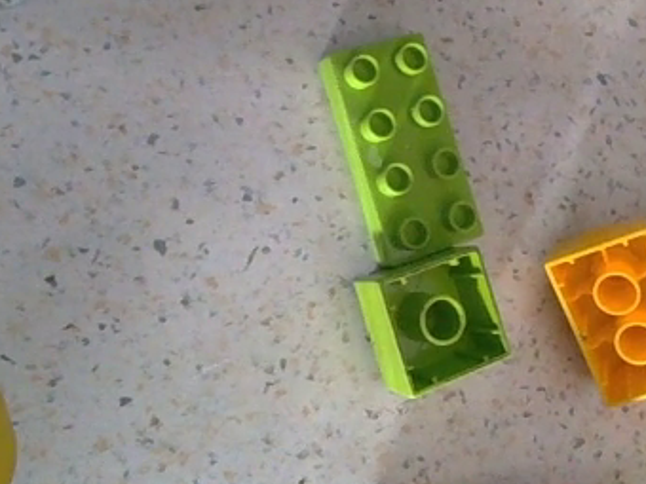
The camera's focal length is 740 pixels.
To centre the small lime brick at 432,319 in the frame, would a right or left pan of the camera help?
right
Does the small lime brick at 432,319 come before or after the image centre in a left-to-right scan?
after
